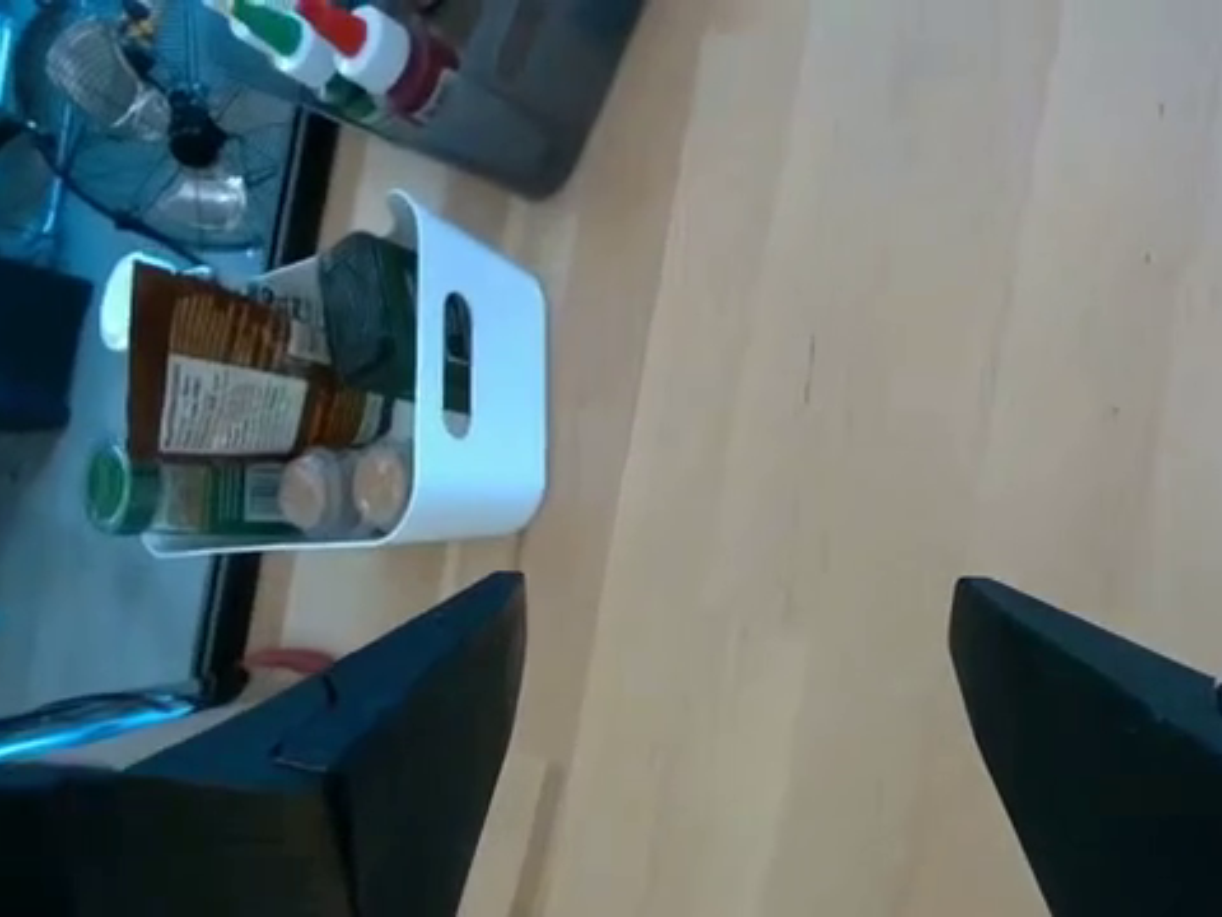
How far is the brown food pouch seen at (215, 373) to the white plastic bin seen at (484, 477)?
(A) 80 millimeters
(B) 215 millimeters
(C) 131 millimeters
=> (C) 131 millimeters
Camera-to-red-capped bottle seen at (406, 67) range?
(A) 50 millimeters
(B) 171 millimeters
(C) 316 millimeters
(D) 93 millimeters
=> (C) 316 millimeters
